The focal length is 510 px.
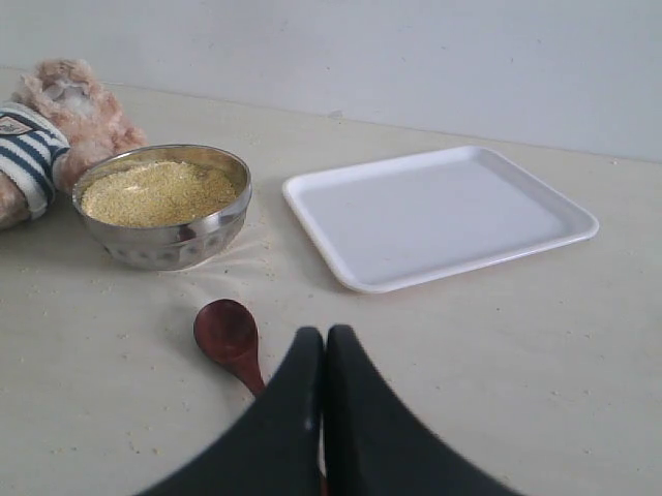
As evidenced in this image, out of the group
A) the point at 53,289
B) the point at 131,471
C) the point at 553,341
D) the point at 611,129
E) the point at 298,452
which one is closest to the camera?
the point at 298,452

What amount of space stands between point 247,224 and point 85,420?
22.2 centimetres

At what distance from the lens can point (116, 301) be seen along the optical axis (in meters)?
0.39

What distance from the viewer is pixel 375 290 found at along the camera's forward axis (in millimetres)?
395

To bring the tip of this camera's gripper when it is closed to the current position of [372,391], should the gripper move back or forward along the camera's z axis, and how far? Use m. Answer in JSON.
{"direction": "back", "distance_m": 0.033}

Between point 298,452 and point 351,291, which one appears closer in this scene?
point 298,452

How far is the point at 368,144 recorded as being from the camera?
634 mm

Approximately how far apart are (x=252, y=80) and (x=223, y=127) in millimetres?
95

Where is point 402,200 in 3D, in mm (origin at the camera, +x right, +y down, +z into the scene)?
(75, -26, 518)

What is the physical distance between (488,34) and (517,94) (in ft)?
0.26

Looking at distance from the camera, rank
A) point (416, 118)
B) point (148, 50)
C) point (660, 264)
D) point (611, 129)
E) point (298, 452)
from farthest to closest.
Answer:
1. point (148, 50)
2. point (416, 118)
3. point (611, 129)
4. point (660, 264)
5. point (298, 452)

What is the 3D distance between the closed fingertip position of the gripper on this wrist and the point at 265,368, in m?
0.23

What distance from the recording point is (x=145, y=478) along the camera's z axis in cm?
27.9

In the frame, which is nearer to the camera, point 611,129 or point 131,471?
point 131,471

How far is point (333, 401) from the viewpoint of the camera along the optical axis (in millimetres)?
95

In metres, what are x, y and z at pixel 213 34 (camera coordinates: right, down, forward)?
(-0.157, -0.261, 0.698)

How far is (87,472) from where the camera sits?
0.922 ft

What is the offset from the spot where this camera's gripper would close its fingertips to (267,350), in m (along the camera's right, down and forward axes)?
(-0.042, 0.055, 0.234)

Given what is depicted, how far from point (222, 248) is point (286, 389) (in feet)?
1.11

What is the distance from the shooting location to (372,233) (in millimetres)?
470

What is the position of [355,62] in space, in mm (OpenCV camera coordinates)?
(34, -210, 654)

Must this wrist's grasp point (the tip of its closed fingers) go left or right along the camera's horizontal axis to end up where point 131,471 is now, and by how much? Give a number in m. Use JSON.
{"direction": "left", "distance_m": 0.107}

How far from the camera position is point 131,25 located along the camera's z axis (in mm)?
732

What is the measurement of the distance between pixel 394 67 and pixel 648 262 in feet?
1.18

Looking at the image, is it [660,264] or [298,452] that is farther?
[660,264]

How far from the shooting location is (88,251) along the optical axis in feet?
1.46

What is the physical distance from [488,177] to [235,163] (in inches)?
11.16
